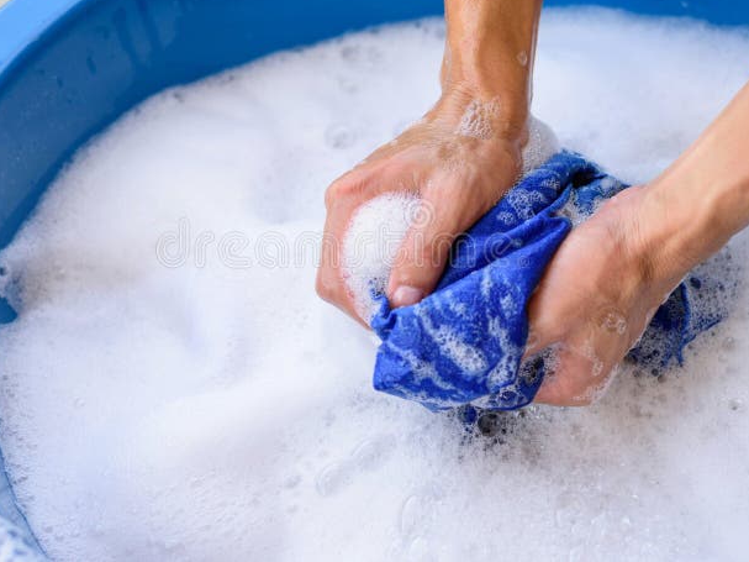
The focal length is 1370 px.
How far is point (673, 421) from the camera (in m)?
0.918
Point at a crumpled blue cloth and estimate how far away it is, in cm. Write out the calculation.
Position in the image: (499, 297)
Edges: (375, 368), (701, 269)
Span in the image = √((701 − 375)² + (368 − 269)²) = 341 px
Real span ≈ 20.0 cm
Distance = focal length × real span / span in the image = 1370 × 20.0 / 341 = 80.4 cm
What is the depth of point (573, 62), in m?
1.110
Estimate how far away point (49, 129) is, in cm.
102.5
